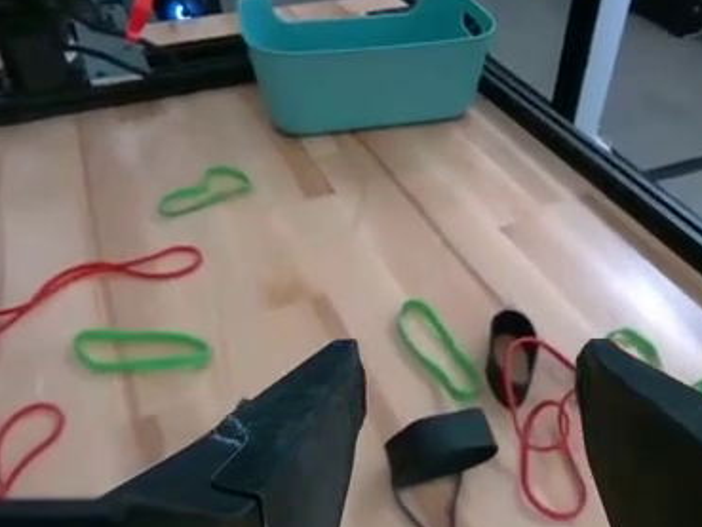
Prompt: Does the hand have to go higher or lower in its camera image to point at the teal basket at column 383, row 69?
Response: up

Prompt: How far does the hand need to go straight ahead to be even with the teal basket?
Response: approximately 16.0 inches

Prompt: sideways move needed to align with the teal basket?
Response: left: 1.6 inches

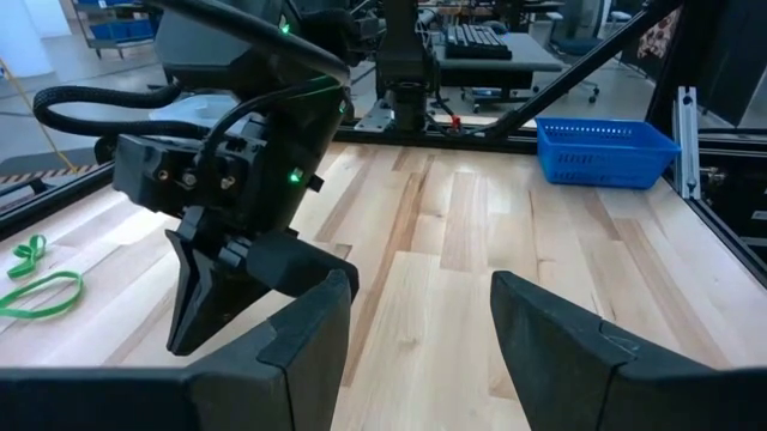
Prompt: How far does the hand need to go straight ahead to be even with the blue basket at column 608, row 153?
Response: approximately 14.3 inches

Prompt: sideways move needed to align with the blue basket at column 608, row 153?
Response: right: 9.9 inches

